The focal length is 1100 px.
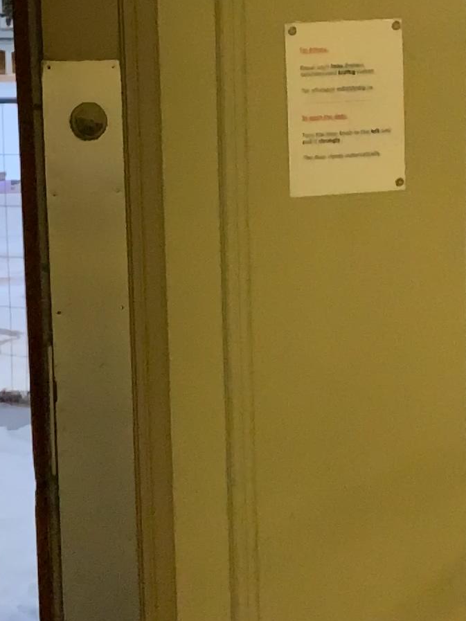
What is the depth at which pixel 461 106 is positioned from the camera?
1.94 m

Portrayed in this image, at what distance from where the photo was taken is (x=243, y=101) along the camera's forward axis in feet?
6.03

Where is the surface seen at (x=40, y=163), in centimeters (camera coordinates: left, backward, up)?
(32, -181, 24)

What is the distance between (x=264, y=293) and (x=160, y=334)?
7.6 inches

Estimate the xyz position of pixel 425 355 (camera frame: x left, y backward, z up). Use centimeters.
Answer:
(-34, -201, -8)

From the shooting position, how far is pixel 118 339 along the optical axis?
1.85m

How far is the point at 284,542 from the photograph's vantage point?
200 centimetres

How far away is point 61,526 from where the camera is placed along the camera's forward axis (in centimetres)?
186

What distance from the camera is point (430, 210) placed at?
197 centimetres

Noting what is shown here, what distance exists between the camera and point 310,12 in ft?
6.08

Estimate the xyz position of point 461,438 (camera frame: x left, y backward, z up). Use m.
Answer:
(-0.41, -2.05, -0.23)

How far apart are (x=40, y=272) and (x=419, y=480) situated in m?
0.78

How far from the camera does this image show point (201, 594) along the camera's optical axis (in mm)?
1964

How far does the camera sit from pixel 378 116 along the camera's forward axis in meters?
1.91
